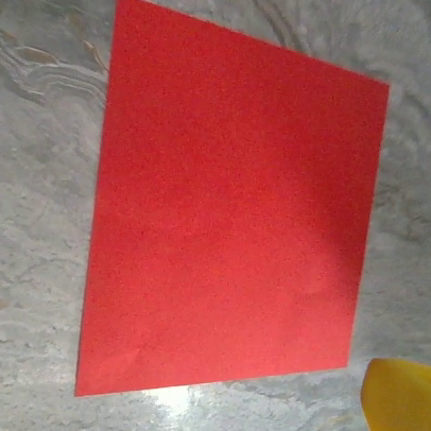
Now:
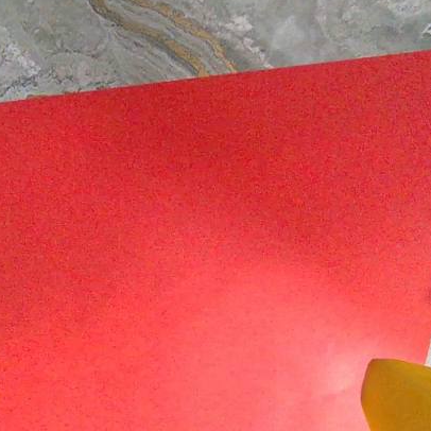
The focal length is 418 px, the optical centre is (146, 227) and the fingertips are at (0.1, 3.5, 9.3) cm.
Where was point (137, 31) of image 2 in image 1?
[262, 12]
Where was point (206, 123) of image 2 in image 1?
[281, 75]
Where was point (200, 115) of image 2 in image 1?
[279, 69]
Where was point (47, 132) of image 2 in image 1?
[208, 44]
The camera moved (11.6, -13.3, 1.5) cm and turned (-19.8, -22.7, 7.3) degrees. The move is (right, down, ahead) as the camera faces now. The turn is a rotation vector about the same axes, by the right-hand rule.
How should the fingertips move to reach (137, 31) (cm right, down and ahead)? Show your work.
In image 1: (262, 12)
Lens distortion: small
With the camera's turn undone = (262, 12) rotated by (19.8, 22.7, -7.3) degrees = (505, -366)
Shift in y = -366 - 31 = -397 px
Pixels from centre = -366 - 227 = -593 px
Depth = (focal length · move down - pixels from centre · move ahead) / shift = (418 · (-13.3) - (-593) · 1.5) / (-397) = (-5559.4 - (-889.5)) / (-397) = -4669.9 / (-397) = 11.8 cm
Right of the camera = (x - centre x) · depth / focal length = (137 - 146) · 11.8 / 418 = -0.3 cm
Down from the camera = (y - centre y) · depth / focal length = (31 - 227) · 11.8 / 418 = -5.5 cm
Offset = (right, down, depth) - fingertips = (-0.3, -5.5, 11.8) - (0.1, 3.5, 9.3) = (-0.4, -9.0, 2.5) cm
Is that point where the fingertips would close? no
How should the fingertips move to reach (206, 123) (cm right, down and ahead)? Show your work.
In image 1: (281, 75)
Lens distortion: small
With the camera's turn undone = (281, 75) rotated by (19.8, 22.7, -7.3) degrees = (535, -248)
Shift in y = -248 - 123 = -371 px
Pixels from centre = -248 - 227 = -475 px
Depth = (focal length · move down - pixels from centre · move ahead) / shift = (418 · (-13.3) - (-475) · 1.5) / (-371) = (-5559.4 - (-712.5)) / (-371) = -4846.9 / (-371) = 13.1 cm
Right of the camera = (x - centre x) · depth / focal length = (206 - 146) · 13.1 / 418 = 1.9 cm
Down from the camera = (y - centre y) · depth / focal length = (123 - 227) · 13.1 / 418 = -3.3 cm
Offset = (right, down, depth) - fingertips = (1.9, -3.3, 13.1) - (0.1, 3.5, 9.3) = (1.8, -6.8, 3.8) cm
Is that point where the fingertips would close? no
